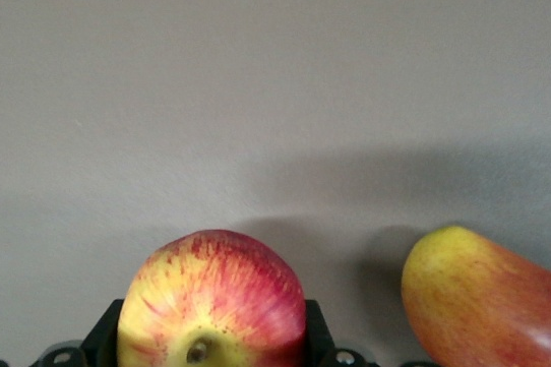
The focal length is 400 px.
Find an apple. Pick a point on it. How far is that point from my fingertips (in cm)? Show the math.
Where the fingertips would meet: pixel (214, 331), depth ≈ 16.4 cm
Apple: pixel (211, 322), depth ≈ 12.3 cm
Ahead = object depth - fingertip depth = 12.3 - 16.4 = -4.1 cm
Right of the fingertips ≈ 0.2 cm
Down from the fingertips ≈ -1.8 cm
Distance = sqrt(ahead^2 + right^2 + down^2) = sqrt((-4.1)^2 + 0.2^2 + (-1.8)^2) = 4.5 cm
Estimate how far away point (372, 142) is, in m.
0.215
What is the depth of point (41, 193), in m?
0.248
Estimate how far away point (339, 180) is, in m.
0.218
